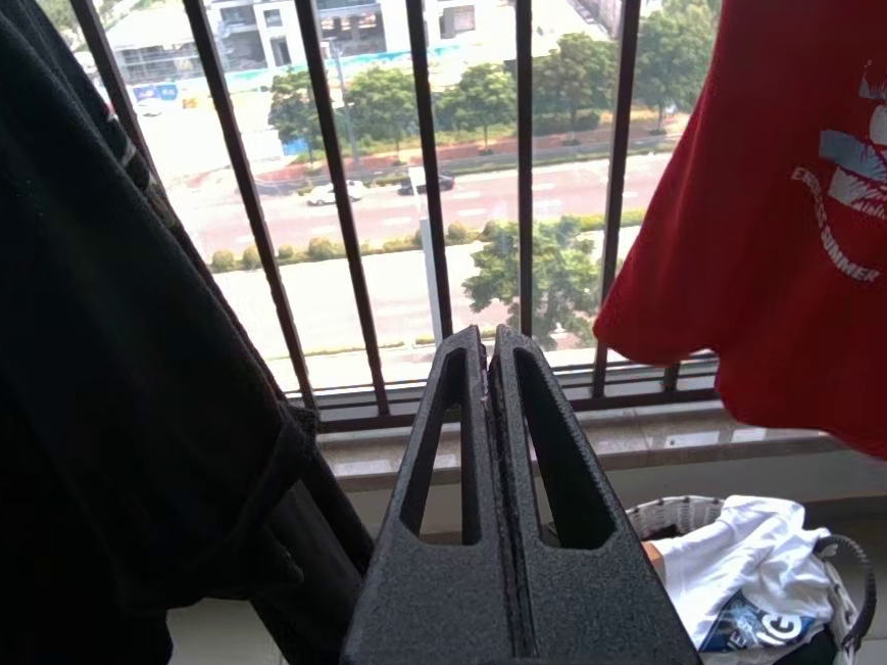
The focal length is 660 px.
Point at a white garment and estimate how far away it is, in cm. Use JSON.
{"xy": [746, 580], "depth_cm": 90.5}
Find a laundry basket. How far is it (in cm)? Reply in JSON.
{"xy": [692, 512], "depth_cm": 101.7}
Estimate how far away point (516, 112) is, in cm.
90.7
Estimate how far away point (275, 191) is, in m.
0.987
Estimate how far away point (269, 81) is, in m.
0.883
